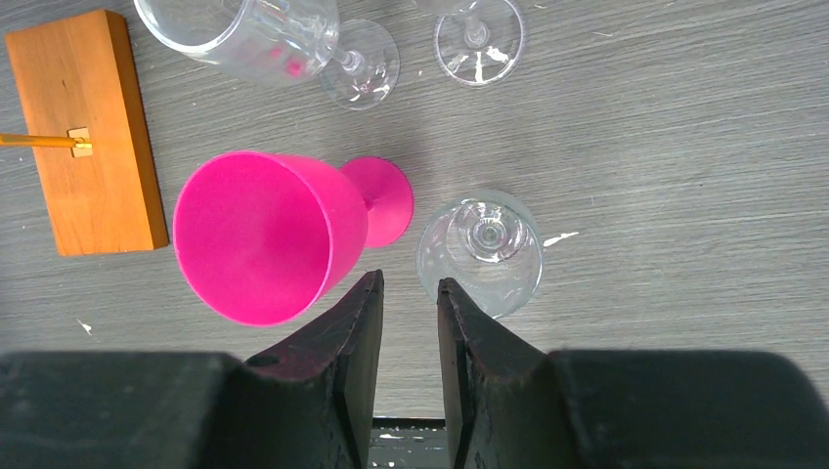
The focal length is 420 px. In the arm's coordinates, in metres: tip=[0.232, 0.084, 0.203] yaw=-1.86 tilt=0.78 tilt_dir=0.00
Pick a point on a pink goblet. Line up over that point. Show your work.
Pink goblet: pixel (281, 215)
Going straight down, the gripper lands at: (450, 247)
Offset right in the image ≈ -0.107 m
Offset up in the image ≈ 0.013 m
Image right, in the arm's axes = (cos(yaw), sin(yaw)) = (cos(-1.86), sin(-1.86)) = (-0.285, -0.958)
Image up, in the arm's axes = (-sin(yaw), cos(yaw)) = (0.958, -0.285)
Move = offset right × image right + offset up × image up = -0.107 × (-0.285, -0.958) + 0.013 × (0.958, -0.285) = (0.043, 0.099) m
Target = tip + move = (0.232, 0.084) + (0.043, 0.099) = (0.275, 0.183) m
Distance to move = √(0.043² + 0.099²) = 0.108 m
Lined up to begin with (within 0.02 m)? 0.108 ≥ 0.02, so no
